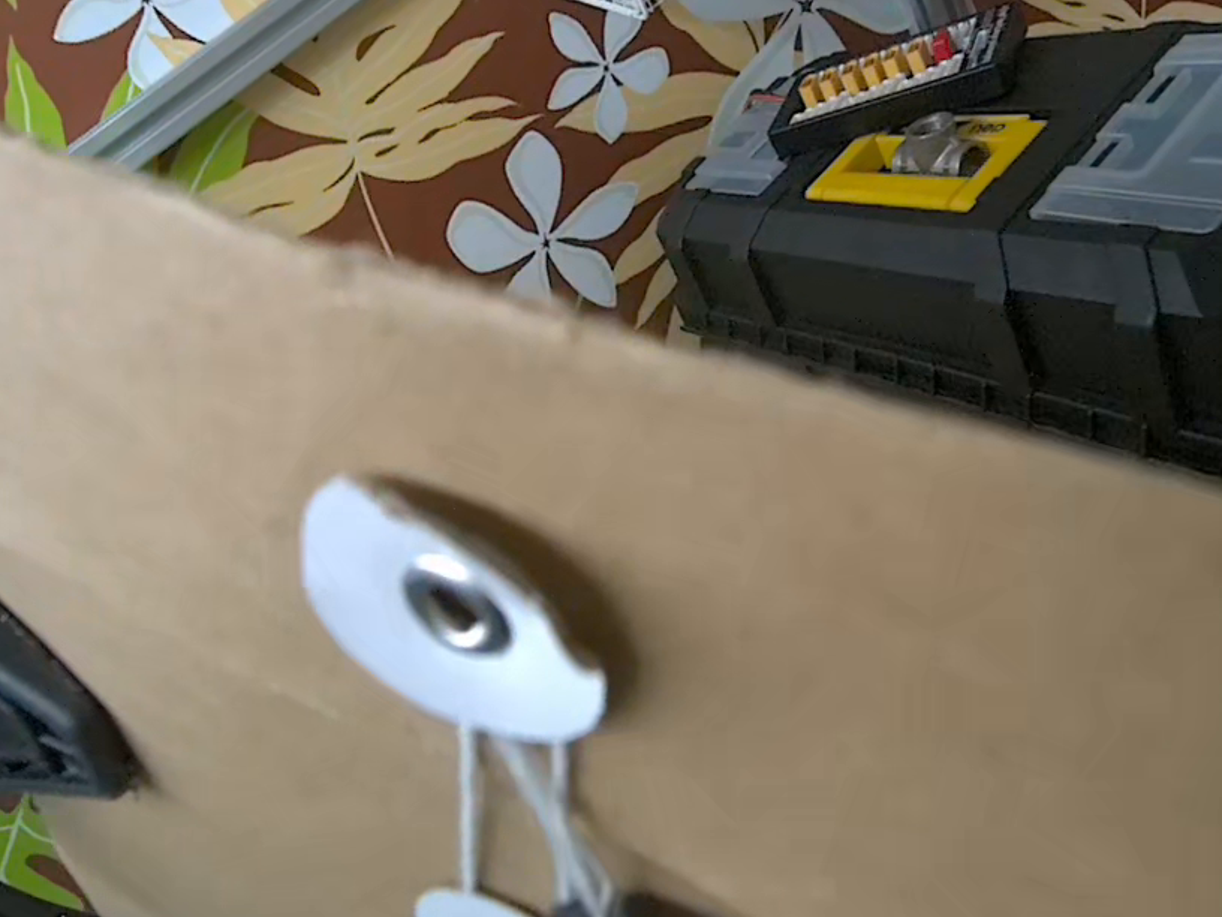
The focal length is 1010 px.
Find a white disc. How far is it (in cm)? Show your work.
Location: (421, 598)
Edge pixels: (302, 536), (599, 718)
Apparent size = sqrt((599 - 302)**2 + (718 - 536)**2) = 348 px
Actual size ~ 2.7 cm
Distance = focal length * actual size / apparent size = 1010 * 2.7 / 348 = 7.8 cm
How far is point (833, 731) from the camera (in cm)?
6.9
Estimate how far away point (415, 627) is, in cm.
8.0
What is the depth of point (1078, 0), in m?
0.722
